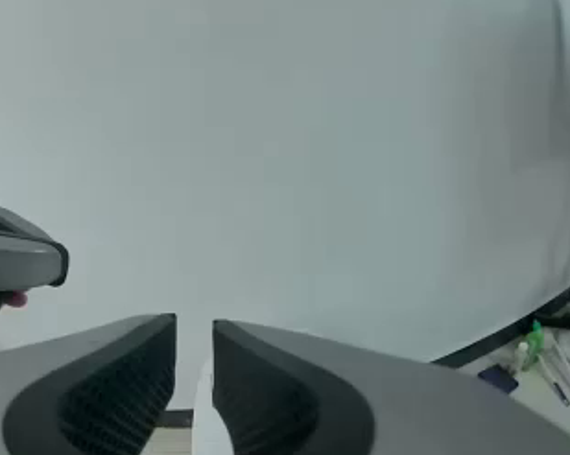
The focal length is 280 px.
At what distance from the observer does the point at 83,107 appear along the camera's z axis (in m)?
0.55

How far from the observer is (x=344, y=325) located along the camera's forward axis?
905 mm

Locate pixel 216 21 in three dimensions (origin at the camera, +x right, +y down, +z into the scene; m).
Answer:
(-0.139, -0.495, 0.546)

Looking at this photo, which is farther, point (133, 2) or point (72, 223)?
point (72, 223)

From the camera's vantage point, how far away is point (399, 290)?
90.3 centimetres

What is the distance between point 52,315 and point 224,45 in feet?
3.36

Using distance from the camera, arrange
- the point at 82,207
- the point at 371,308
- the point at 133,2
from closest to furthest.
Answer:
the point at 133,2
the point at 82,207
the point at 371,308

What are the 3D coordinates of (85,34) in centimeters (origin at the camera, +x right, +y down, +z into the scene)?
(-48.5, -49.5, 48.0)

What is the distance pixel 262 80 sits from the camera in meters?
0.62

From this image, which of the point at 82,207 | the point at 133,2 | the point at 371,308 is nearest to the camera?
the point at 133,2

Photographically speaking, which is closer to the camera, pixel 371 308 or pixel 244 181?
pixel 244 181

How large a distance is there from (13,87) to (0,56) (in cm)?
11.8

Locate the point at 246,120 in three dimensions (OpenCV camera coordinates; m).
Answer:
(-0.087, -0.260, 0.645)

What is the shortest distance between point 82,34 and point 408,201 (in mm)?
1008

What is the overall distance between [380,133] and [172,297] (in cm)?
73.9

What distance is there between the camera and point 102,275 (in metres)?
0.72

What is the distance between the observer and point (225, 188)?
694 mm

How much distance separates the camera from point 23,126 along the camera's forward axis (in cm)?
52.2

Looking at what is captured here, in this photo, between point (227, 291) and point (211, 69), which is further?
point (227, 291)

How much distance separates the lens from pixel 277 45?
0.60 meters

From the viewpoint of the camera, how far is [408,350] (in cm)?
100.9

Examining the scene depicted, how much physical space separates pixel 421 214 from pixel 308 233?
0.34m

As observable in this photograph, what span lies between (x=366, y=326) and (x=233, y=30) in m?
0.95
